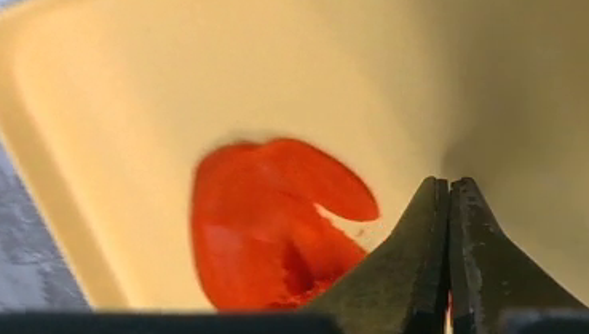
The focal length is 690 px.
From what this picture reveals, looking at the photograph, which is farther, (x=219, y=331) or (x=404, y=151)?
(x=404, y=151)

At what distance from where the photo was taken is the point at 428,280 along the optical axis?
0.295 ft

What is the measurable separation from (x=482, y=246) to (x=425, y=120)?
0.053 metres

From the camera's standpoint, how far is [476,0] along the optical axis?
12.6cm

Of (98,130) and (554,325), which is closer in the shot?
(554,325)

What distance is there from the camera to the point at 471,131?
0.141m

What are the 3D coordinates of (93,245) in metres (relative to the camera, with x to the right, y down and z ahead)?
(-0.068, 0.027, 0.267)

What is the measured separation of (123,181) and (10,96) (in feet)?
0.155

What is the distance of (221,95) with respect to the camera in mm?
191

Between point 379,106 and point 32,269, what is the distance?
22.7cm

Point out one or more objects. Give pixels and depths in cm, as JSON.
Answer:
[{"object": "notched red sheet", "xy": [265, 221], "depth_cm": 19.8}]

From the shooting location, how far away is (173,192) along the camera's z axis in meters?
0.228

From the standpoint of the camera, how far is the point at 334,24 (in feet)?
0.504

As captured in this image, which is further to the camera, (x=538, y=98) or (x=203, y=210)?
(x=203, y=210)

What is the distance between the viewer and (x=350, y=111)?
0.162 meters

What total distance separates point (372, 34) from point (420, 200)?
0.041 meters

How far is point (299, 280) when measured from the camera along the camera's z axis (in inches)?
7.95

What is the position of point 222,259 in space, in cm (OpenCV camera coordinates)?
(-2.0, 2.7, 21.9)
